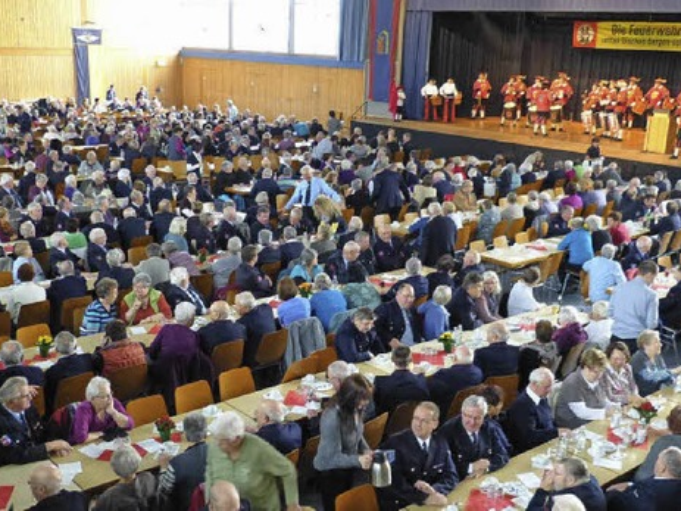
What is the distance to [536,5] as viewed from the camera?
22.3m

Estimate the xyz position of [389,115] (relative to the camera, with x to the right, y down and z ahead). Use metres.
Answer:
(1.59, -4.59, 27.11)

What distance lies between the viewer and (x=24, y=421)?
5874 millimetres

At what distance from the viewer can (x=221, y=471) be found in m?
5.05

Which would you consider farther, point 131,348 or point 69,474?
point 131,348

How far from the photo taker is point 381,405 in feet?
22.5

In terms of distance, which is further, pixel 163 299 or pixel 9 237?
pixel 9 237

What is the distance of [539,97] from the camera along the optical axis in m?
24.4

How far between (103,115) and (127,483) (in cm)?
2442

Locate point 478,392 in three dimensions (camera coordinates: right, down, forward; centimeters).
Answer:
(107, 106, 644)

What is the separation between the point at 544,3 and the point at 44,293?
17.2m

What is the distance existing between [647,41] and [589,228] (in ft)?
49.5

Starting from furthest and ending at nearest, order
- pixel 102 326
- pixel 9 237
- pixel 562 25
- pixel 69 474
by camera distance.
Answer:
pixel 562 25 → pixel 9 237 → pixel 102 326 → pixel 69 474

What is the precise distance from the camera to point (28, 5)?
30759 millimetres

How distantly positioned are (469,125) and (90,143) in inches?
452

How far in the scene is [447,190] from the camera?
15093mm

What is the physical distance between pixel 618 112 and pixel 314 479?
20.8 m

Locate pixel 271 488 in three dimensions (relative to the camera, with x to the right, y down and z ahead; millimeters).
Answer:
(-434, 1457, 5138)

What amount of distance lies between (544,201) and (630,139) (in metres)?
11.2

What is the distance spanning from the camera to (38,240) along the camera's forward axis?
424 inches

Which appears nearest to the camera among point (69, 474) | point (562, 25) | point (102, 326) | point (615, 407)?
point (69, 474)

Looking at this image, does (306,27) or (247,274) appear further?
(306,27)

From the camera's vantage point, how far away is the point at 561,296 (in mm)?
12414
